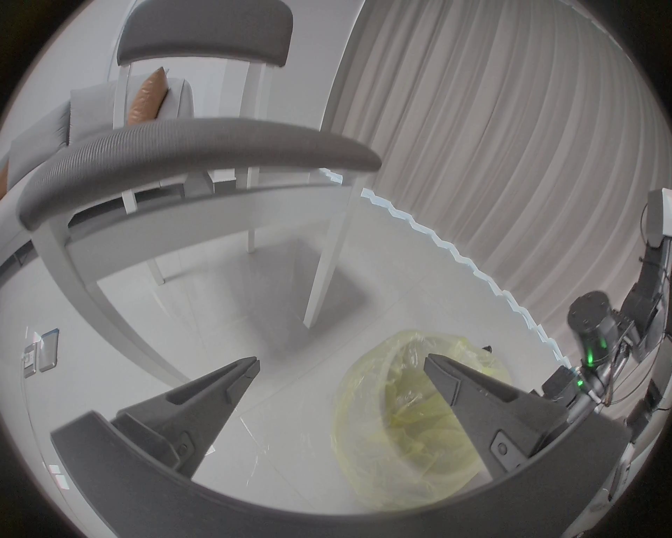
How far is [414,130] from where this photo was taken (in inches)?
44.90

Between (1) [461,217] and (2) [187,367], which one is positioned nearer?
(2) [187,367]

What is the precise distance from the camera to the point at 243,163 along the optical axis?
0.109 meters

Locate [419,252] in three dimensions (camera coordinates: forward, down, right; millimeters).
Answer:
(1036, -104, 495)

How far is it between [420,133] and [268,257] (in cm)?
143.6

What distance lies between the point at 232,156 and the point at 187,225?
0.066 m

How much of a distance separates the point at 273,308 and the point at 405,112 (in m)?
1.662

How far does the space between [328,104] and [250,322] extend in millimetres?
2211

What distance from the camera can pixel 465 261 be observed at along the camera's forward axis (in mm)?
1161

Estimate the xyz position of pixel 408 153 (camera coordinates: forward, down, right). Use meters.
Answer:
(1.259, -0.948, 0.580)

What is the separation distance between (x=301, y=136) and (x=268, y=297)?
47.8cm

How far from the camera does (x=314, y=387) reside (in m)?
0.378

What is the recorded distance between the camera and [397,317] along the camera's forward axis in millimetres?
609

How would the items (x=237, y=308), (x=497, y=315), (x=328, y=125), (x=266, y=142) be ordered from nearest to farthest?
(x=266, y=142) < (x=237, y=308) < (x=497, y=315) < (x=328, y=125)

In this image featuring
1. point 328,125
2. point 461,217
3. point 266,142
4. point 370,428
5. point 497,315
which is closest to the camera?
point 266,142

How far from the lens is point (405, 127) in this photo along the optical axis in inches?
45.01

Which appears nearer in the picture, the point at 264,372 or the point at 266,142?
the point at 266,142

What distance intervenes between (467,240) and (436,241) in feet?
0.764

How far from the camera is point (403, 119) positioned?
1.144m

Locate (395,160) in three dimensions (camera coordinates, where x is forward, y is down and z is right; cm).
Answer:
(131.9, -90.6, 48.3)

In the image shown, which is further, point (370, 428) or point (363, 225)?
point (363, 225)

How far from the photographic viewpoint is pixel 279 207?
0.180 metres

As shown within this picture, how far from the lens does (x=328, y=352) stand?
0.455 meters
